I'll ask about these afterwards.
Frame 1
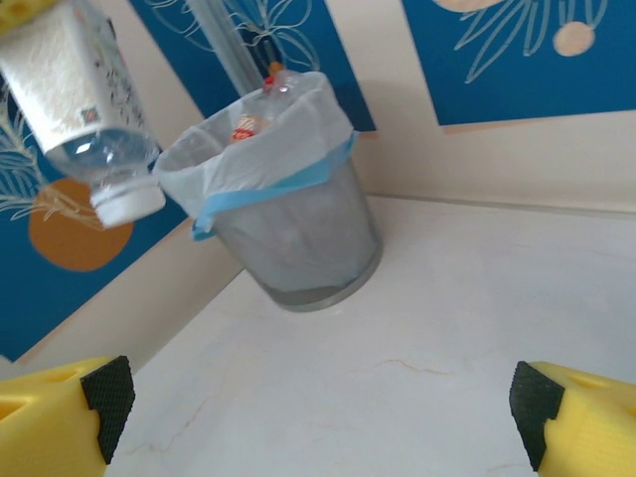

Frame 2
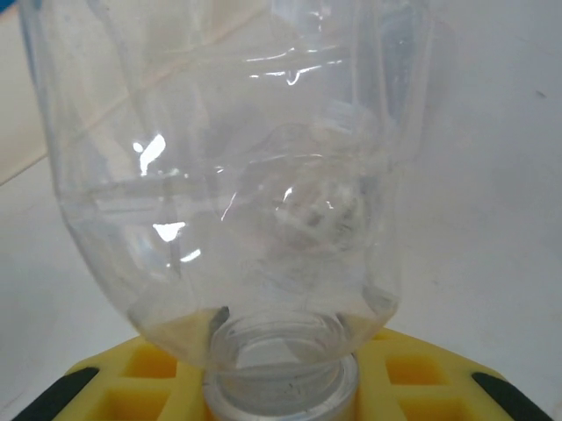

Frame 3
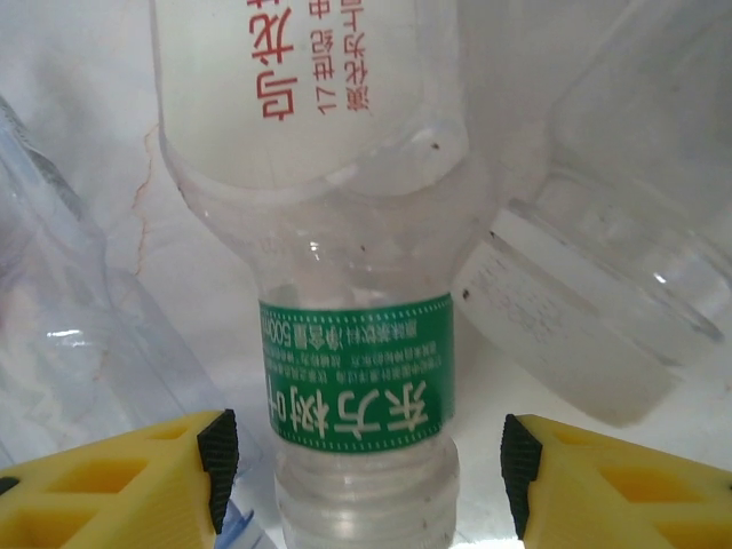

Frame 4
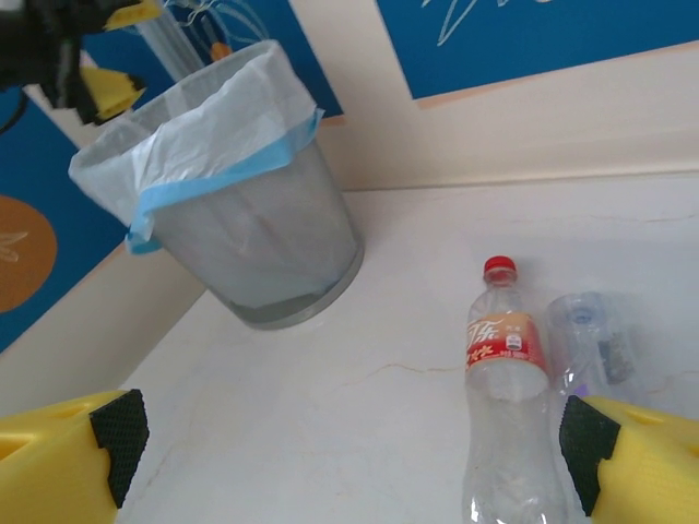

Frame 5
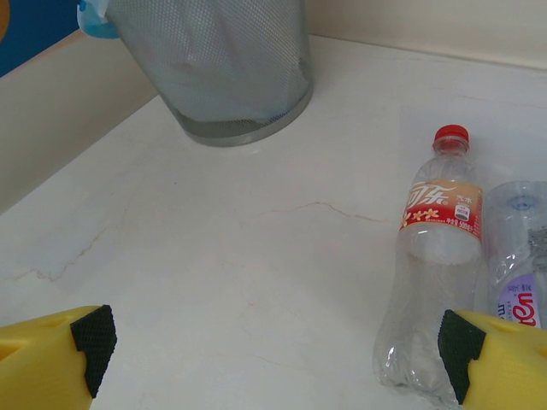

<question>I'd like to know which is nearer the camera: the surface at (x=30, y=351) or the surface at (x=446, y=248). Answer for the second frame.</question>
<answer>The surface at (x=446, y=248).</answer>
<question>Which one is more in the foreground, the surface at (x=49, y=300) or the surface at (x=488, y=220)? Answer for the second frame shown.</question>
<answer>The surface at (x=488, y=220).</answer>
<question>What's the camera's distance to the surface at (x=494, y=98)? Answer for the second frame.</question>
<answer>0.239 m.</answer>
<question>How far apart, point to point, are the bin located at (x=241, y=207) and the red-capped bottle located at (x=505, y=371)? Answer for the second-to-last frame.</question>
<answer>0.286 m.</answer>
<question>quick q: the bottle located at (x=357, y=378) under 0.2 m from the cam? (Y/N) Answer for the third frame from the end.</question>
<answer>Y.</answer>
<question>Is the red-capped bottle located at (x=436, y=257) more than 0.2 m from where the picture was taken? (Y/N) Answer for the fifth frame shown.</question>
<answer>Y.</answer>
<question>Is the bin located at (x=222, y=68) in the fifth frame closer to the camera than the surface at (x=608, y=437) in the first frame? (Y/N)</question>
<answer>N.</answer>
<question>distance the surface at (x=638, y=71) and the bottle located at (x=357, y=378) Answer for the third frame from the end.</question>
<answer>0.096 m.</answer>
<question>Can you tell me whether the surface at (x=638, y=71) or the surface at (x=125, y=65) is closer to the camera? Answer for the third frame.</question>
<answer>The surface at (x=638, y=71).</answer>
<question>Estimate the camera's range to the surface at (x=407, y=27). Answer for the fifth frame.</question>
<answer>0.499 m.</answer>
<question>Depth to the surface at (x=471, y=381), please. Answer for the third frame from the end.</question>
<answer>0.120 m.</answer>
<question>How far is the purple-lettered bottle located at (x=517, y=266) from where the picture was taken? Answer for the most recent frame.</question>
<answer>0.231 m.</answer>
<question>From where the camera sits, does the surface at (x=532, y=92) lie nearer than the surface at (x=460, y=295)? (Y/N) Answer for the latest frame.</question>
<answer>N.</answer>
